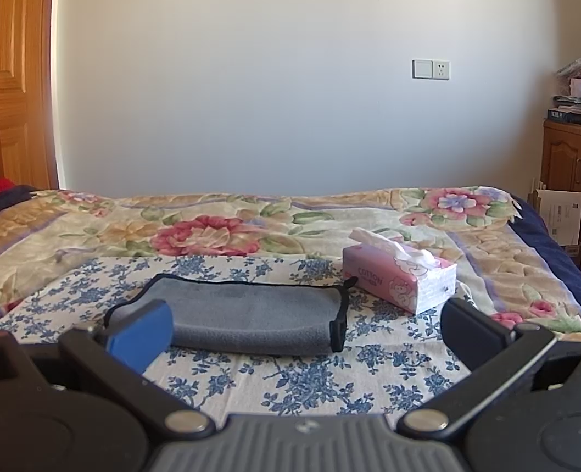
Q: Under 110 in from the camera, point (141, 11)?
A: yes
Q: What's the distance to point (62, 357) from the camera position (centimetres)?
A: 7.7 cm, roughly.
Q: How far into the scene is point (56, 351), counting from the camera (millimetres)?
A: Looks like 79 mm.
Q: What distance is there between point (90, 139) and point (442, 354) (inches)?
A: roughly 82.3 in
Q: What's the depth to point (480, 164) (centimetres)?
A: Looks like 176.7 cm.
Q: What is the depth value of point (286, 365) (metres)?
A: Approximately 0.437 m.
